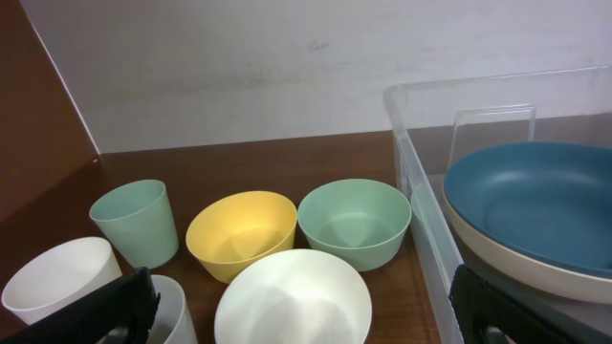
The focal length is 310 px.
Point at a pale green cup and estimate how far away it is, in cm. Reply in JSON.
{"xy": [135, 237], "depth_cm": 31.8}
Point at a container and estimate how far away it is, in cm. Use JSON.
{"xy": [241, 229], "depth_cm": 38.8}
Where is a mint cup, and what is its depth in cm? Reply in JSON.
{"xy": [356, 211], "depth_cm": 38.9}
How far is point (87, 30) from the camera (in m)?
0.57
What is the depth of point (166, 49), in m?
0.58
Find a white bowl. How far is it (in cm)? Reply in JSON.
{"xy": [296, 301], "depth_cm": 28.4}
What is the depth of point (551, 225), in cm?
31.7
